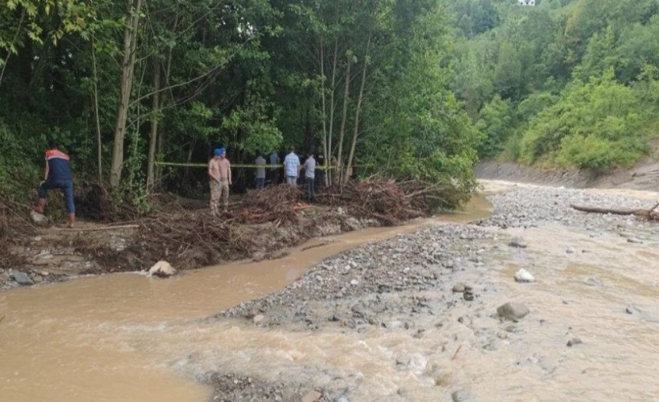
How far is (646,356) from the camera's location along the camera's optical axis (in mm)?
5137

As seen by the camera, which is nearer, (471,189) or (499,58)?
(471,189)

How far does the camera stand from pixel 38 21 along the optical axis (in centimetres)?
1102

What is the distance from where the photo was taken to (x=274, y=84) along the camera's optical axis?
57.3 feet

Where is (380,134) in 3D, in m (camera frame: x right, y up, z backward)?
(2.09, 2.71, -19.11)

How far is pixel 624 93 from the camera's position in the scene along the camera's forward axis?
3969 centimetres

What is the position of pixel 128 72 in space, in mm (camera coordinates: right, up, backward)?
(-5083, 3237, -11805)

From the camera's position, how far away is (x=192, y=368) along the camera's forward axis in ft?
16.2

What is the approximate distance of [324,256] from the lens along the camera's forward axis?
34.3 ft

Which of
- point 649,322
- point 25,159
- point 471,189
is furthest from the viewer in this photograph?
point 471,189

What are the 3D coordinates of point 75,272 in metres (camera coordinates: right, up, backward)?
(-4.74, -1.34, -8.73)

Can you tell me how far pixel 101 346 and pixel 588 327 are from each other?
237 inches

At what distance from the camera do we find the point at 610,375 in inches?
185

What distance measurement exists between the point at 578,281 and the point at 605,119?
119ft

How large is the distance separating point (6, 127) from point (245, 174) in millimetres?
9156

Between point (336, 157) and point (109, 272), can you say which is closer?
point (109, 272)

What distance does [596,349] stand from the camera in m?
5.31

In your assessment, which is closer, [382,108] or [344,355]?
[344,355]

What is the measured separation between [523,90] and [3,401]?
66.4 meters

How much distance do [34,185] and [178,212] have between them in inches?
132

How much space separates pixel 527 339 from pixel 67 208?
9.48 meters

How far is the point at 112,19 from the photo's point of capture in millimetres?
11156

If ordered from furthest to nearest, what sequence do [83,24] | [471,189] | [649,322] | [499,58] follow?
[499,58], [471,189], [83,24], [649,322]
